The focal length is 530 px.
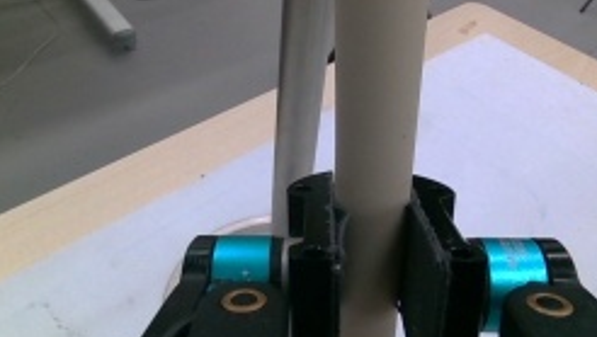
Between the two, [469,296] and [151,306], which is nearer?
[469,296]

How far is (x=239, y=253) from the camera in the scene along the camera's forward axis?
0.275 feet

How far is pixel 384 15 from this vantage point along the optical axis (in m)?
0.087

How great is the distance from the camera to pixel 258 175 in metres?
0.421

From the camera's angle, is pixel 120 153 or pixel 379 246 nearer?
pixel 379 246

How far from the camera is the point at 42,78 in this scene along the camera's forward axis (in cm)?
149.8

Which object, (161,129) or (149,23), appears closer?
(161,129)

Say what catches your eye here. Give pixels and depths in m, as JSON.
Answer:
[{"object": "spatula handle", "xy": [377, 86], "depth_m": 0.089}]

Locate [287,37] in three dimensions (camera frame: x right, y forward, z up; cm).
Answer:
(-0.4, 19.7, 4.8)

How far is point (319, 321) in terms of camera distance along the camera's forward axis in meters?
0.077

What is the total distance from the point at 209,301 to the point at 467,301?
3.8 centimetres

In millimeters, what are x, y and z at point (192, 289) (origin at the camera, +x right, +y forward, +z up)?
(-16, 80, -18)

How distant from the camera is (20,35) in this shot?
1.637 meters

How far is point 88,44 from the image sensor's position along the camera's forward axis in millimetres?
1635

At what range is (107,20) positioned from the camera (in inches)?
63.66

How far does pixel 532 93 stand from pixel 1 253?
19.50 inches

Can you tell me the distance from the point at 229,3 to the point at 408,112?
1919 mm
